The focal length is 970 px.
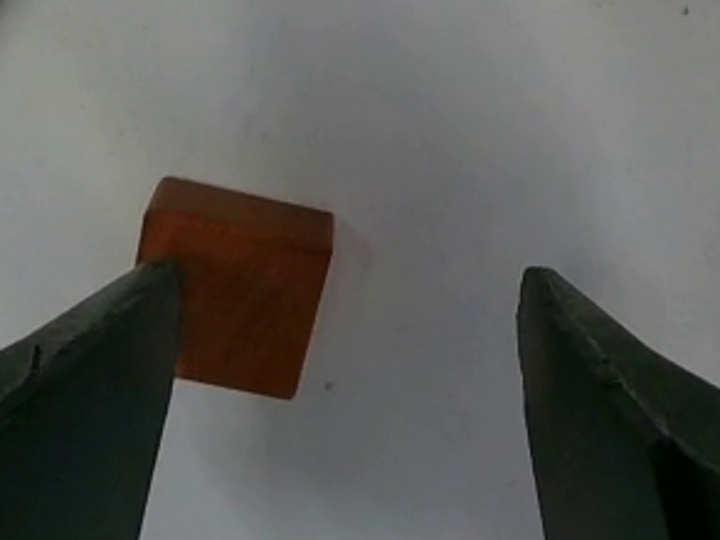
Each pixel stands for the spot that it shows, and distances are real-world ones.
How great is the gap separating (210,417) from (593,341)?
9.3cm

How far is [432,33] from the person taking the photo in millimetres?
150

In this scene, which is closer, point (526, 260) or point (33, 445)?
point (33, 445)

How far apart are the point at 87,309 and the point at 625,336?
0.066 meters

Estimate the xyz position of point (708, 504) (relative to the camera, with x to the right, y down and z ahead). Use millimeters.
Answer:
(23, 15, 64)

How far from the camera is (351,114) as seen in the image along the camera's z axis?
0.156 metres

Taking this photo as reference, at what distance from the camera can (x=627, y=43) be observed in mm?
151

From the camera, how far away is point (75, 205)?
0.164 metres

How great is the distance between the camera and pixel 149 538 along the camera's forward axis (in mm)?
197

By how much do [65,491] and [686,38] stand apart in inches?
4.41

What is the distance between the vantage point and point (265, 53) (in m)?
0.151

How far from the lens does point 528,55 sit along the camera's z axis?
15.1 centimetres

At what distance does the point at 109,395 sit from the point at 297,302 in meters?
0.046

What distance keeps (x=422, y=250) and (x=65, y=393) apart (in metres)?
0.079

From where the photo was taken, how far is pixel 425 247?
167mm

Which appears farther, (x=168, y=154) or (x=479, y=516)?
(x=479, y=516)

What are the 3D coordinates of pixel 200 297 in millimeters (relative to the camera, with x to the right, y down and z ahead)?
(-25, 4, 156)

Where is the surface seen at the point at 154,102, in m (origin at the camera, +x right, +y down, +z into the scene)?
(-0.033, -0.027, 0.155)

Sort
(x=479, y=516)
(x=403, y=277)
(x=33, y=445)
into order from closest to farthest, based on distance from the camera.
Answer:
(x=33, y=445), (x=403, y=277), (x=479, y=516)

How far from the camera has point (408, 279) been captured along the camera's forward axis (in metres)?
0.170

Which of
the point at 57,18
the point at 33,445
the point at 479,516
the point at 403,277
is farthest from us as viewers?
the point at 479,516

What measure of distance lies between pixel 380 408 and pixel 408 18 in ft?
0.239
